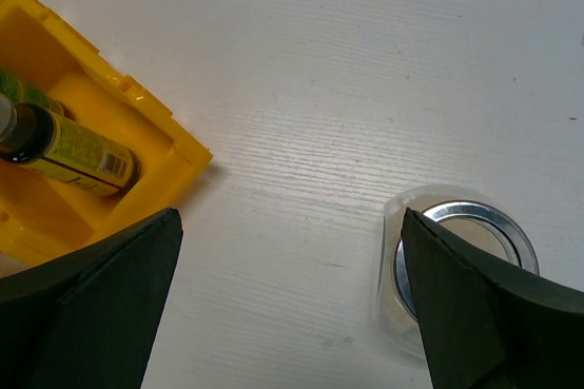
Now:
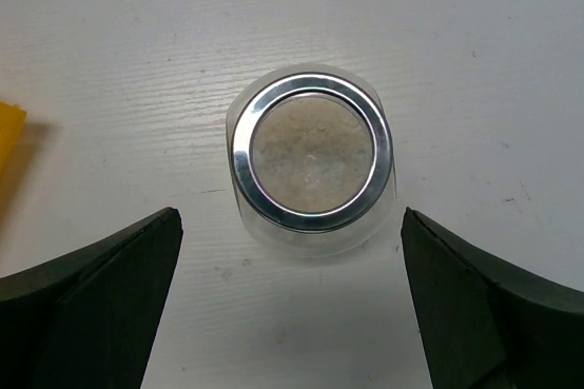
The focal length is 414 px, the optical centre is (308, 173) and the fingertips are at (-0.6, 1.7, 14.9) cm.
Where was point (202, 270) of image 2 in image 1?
[307, 333]
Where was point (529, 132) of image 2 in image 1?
out of view
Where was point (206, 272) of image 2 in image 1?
[309, 336]
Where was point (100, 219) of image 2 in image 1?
[235, 260]
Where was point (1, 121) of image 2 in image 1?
[194, 158]
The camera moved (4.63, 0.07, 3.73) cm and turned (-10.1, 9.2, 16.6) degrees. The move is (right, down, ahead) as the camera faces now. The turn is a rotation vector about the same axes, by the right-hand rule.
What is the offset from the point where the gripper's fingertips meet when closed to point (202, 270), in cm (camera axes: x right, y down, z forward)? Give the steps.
In image 1: (307, 333)
Lens distortion: small
With the camera's turn undone = (307, 333) rotated by (10.1, -9.2, -16.6) degrees = (276, 258)
Disparity in x = 276 − 202 = 74 px
Pixels from centre = 276 − 308 = -32 px
Depth = (focal length × move right − pixels from centre × move ahead) ÷ disparity = (414 × 4.63 − (-32) × 3.73) ÷ 74 = (1916.82 − (-119.36)) ÷ 74 = 2036.18 ÷ 74 = 27.5 cm
Right of the camera = (x − centre x) × depth ÷ focal length = (202 − 308) × 27.5 ÷ 414 = -7.0 cm
Down from the camera = (y − centre y) × depth ÷ focal length = (270 − 173) × 27.5 ÷ 414 = 6.4 cm
Offset = (right, down, depth) − fingertips = (-7.0, 6.4, 27.5) − (-0.6, 1.7, 14.9) = (-6.4, 4.7, 12.6) cm
Between the fingers? no
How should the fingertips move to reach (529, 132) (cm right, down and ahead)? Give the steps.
In image 1: out of view, so can't triangulate
Estimated depth ≈ 28.0 cm
Right of the camera ≈ 15.1 cm
Down from the camera ≈ -2.8 cm
Offset = (right, down, depth) − fingertips = (15.1, -2.8, 28.0) − (-0.6, 1.7, 14.9) = (15.7, -4.5, 13.1) cm
Between the fingers? no
